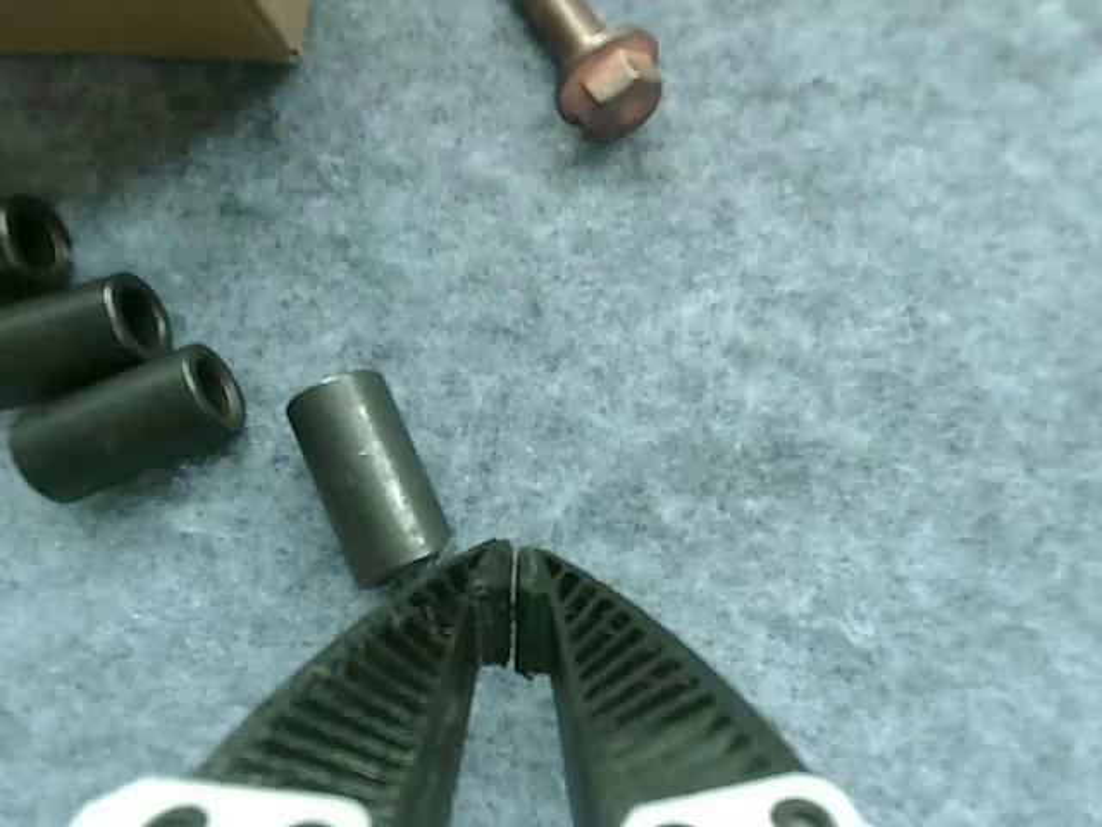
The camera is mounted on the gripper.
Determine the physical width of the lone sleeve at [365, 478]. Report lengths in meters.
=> 0.017 m
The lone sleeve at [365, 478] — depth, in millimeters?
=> 129 mm
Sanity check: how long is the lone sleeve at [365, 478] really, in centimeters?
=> 3.5 cm
